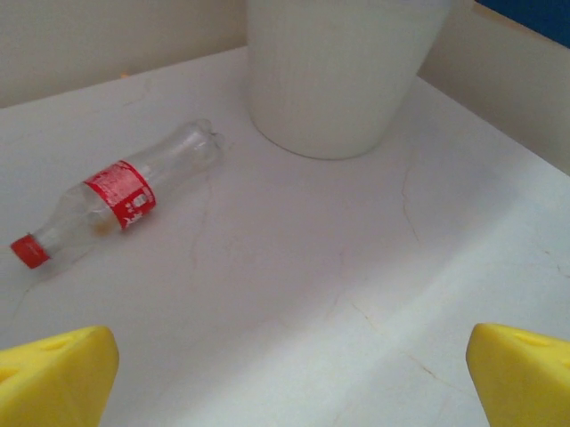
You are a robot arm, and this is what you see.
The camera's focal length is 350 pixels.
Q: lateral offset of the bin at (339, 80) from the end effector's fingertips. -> 5.5 cm right, roughly.
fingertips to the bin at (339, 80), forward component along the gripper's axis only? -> 33.9 cm from the fingertips.
